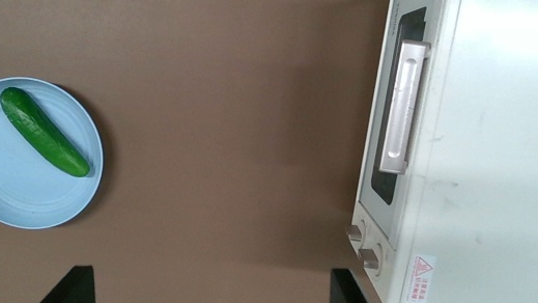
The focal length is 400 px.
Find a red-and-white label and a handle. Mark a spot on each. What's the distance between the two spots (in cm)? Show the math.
Red-and-white label: pixel (423, 265), depth: about 40.4 cm
Handle: pixel (414, 52), depth: about 38.8 cm
Gap across the image: about 21.4 cm
Depth gap = 40.4 - 38.8 = 1.6 cm
Total distance = sqrt(gap across the image^2 + depth gap^2) = sqrt(21.4^2 + 1.6^2) = 21.5 cm
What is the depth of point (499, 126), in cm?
38.0
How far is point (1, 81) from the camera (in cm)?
56.0
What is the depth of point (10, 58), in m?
0.58
